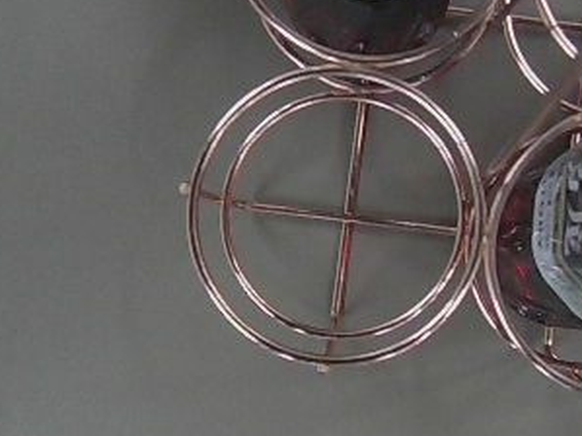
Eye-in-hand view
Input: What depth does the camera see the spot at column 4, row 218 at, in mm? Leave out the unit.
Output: 392
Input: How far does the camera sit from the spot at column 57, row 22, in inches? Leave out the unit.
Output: 15.3
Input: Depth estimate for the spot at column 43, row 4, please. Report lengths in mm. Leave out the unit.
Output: 390
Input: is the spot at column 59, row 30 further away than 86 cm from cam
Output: no
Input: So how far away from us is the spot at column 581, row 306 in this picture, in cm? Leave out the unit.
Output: 24.2
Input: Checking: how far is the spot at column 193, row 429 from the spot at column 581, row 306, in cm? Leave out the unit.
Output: 19.7
